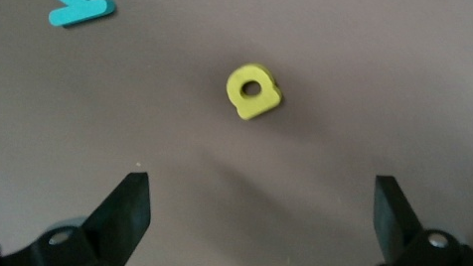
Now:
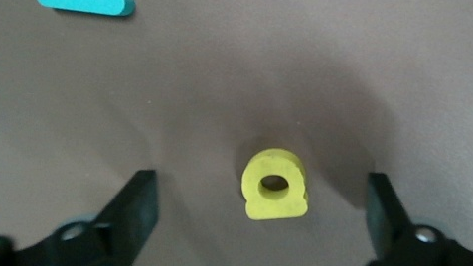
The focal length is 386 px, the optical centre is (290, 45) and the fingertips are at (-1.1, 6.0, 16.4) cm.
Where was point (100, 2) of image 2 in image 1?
[90, 8]
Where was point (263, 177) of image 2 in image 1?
[242, 84]
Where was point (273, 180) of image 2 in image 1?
[252, 88]
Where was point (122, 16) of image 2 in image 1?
[108, 14]
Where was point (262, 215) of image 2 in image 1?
[250, 114]
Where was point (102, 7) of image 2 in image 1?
[92, 11]
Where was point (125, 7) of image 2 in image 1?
[108, 6]
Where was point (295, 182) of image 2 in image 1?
[264, 80]
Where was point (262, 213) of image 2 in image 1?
[250, 112]
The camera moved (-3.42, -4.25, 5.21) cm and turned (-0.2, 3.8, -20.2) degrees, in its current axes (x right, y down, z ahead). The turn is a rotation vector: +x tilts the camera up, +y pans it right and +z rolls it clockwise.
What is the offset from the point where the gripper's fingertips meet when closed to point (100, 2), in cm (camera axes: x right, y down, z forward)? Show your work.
Same point in image 1: (90, 8)
Lens distortion: small
Without the rotation = (90, 8) rotated by (0.2, -3.8, 20.2) degrees = (83, -69)
Parallax in y = -69 − 2 = -71 px
Pixels from centre = -69 − 45 = -114 px
Depth = (focal length × move down − pixels from centre × move ahead) / parallax = (386 × (-4.25) − (-114) × 5.21) / (-71) = (-1640.5 − (-593.94)) / (-71) = -1046.56 / (-71) = 14.7 cm
Right of the camera = (x − centre x) × depth / focal length = (100 − 290) × 14.7 / 386 = -7.2 cm
Down from the camera = (y − centre y) × depth / focal length = (2 − 45) × 14.7 / 386 = -1.6 cm
From the fingertips = (right, down, depth) − fingertips = (-7.2, -1.6, 14.7) − (-1.1, 6.0, 16.4) = (-6.1, -7.6, -1.7) cm
Is that point where the fingertips would close? no
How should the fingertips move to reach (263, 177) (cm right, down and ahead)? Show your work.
Same point in image 1: (242, 84)
Lens distortion: small
Without the rotation = (242, 84) rotated by (0.2, -3.8, 20.2) degrees = (206, 59)
Parallax in y = 59 − 177 = -118 px
Pixels from centre = 59 − 45 = 14 px
Depth = (focal length × move down − pixels from centre × move ahead) / parallax = (386 × (-4.25) − 14 × 5.21) / (-118) = (-1640.5 − 72.94) / (-118) = -1713.44 / (-118) = 14.5 cm
Right of the camera = (x − centre x) × depth / focal length = (263 − 290) × 14.5 / 386 = -1.0 cm
Down from the camera = (y − centre y) × depth / focal length = (177 − 45) × 14.5 / 386 = 5.0 cm
From the fingertips = (right, down, depth) − fingertips = (-1.0, 5.0, 14.5) − (-1.1, 6.0, 16.4) = (0.1, -1.0, -1.9) cm
Is that point where the fingertips would close? maybe
